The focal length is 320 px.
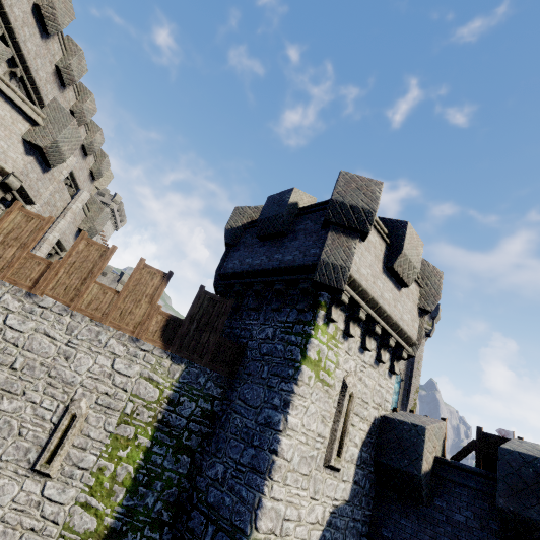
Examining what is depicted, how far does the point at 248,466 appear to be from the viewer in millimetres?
7702

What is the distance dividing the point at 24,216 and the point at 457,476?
1411 cm

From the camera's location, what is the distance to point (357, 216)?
9379 mm

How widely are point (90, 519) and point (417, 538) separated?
821 cm

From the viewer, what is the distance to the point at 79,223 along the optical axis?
17.8 m

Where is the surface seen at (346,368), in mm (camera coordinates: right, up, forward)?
(2190, -2815, 9521)

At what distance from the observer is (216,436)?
346 inches

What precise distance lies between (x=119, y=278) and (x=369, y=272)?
5170 cm

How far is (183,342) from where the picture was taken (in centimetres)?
953

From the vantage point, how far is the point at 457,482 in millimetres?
8903

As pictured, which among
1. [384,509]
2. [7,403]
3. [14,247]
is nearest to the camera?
[7,403]

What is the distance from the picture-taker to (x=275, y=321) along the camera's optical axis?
9.75 metres

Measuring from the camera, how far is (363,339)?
10200 mm

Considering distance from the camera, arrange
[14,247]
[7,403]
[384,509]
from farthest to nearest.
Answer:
[384,509] > [14,247] > [7,403]

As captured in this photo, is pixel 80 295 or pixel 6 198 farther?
pixel 6 198

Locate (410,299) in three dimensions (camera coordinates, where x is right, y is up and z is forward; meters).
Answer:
(4.98, -1.03, 11.77)

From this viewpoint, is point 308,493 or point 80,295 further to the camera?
point 80,295

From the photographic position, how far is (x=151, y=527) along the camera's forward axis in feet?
26.1

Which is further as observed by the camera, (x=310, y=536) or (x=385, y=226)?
(x=385, y=226)

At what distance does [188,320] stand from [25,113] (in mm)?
9841

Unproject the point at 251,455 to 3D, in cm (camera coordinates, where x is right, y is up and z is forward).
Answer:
(-45, -434, 781)

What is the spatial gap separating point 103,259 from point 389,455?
33.2 ft

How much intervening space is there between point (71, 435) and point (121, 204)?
65484 millimetres
